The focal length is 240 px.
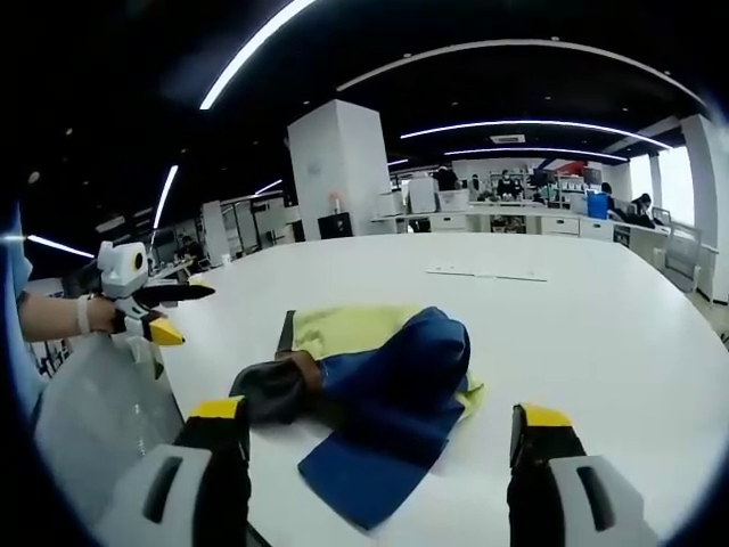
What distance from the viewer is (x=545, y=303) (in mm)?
339

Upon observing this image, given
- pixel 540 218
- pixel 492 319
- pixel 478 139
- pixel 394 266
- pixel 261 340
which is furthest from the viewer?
pixel 478 139

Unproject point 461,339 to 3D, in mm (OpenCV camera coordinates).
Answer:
(59, 32, 157)

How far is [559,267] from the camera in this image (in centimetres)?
47.7

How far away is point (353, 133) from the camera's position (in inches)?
105.47

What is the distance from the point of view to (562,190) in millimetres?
3914

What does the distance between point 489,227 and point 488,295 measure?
446.6 centimetres

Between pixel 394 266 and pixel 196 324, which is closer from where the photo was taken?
pixel 196 324

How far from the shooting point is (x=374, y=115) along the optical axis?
2.963 m

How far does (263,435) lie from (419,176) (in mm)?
2651

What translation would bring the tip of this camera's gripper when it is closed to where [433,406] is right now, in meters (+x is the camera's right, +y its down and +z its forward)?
(0.033, 0.033, 0.042)

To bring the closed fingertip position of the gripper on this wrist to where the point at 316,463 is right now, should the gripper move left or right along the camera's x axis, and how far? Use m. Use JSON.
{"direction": "left", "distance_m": 0.061}

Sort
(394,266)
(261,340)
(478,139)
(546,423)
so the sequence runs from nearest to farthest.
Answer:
(546,423), (261,340), (394,266), (478,139)

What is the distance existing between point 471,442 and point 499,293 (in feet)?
1.045

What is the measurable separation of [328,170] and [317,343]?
3.069 meters

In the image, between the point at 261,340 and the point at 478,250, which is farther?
the point at 478,250

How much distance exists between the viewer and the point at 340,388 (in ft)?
0.604

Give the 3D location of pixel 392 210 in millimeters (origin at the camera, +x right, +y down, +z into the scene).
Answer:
(183, -953, 2664)

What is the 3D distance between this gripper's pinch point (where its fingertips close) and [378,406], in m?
0.058

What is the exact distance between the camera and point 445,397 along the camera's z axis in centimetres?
17.1

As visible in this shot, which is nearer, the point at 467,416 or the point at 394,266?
the point at 467,416

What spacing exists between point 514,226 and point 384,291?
467.6 centimetres

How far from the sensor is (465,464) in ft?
0.457

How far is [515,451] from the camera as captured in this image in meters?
0.068

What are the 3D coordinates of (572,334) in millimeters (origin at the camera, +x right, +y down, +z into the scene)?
(267, 57, 245)

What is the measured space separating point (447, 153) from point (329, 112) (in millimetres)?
4335

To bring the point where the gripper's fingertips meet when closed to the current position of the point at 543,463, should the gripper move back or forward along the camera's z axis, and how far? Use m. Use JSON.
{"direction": "back", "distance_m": 0.078}
